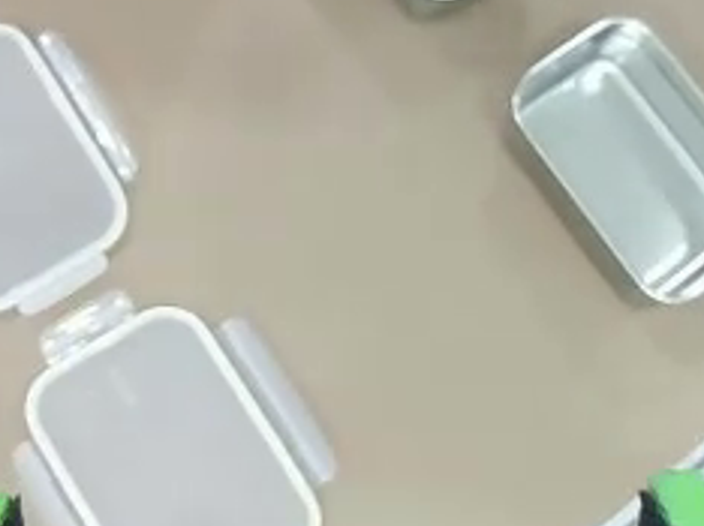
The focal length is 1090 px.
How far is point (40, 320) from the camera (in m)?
0.68
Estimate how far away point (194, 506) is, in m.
0.66
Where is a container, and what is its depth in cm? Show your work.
Pixel: (176, 455)
Edges: (31, 436), (313, 499)
Size in pixels = sqrt((313 - 31)**2 + (499 - 436)**2) = 289 px
Physical size ~ 18.2 cm
Distance = focal length * physical size / size in pixels = 1090 * 18.2 / 289 = 68.6 cm
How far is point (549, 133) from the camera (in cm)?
75.2
